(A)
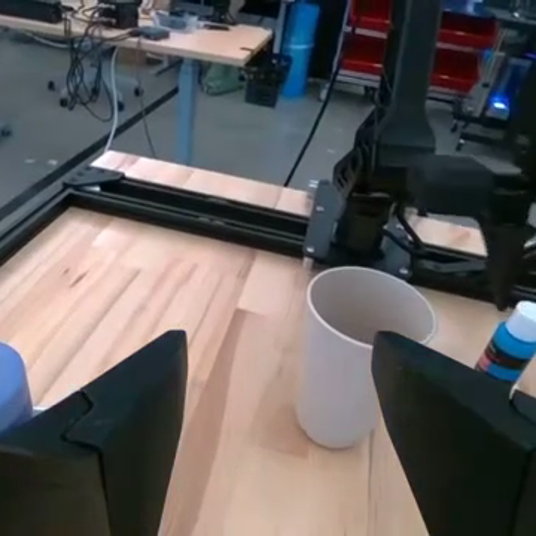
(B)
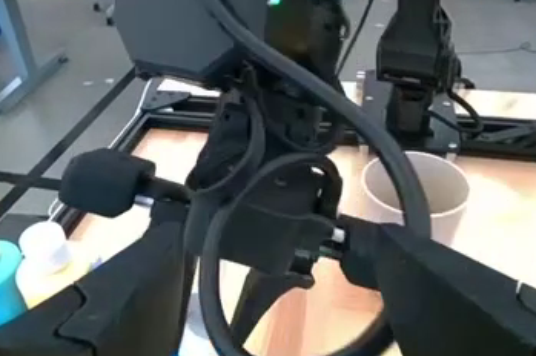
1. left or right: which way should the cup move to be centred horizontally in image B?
left
